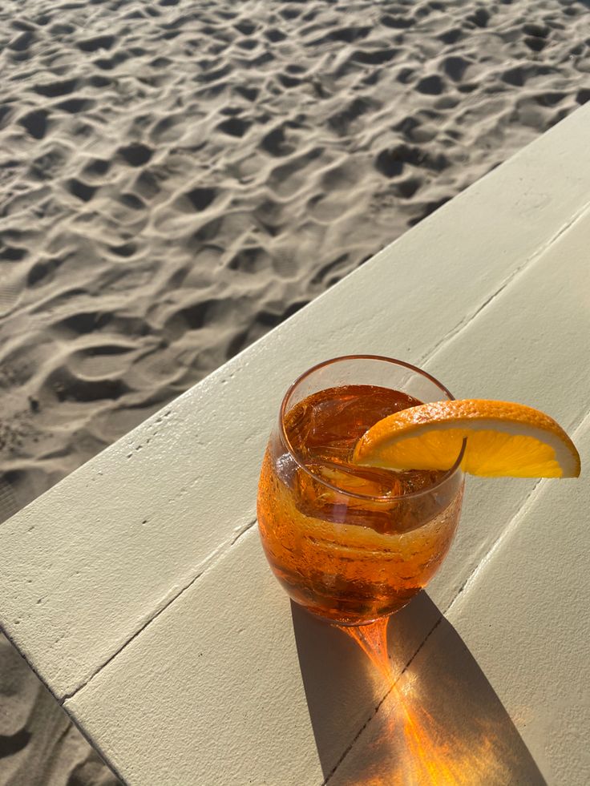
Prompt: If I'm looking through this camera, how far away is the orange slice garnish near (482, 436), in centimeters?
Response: 42.6 cm

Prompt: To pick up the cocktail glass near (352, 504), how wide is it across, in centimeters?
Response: 8.3 cm

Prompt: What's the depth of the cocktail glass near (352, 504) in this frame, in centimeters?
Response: 43.1 cm

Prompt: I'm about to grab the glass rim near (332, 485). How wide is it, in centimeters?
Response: 7.4 cm

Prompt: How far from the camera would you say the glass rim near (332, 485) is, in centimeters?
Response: 42.6 cm

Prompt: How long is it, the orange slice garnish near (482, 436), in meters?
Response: 0.080 m

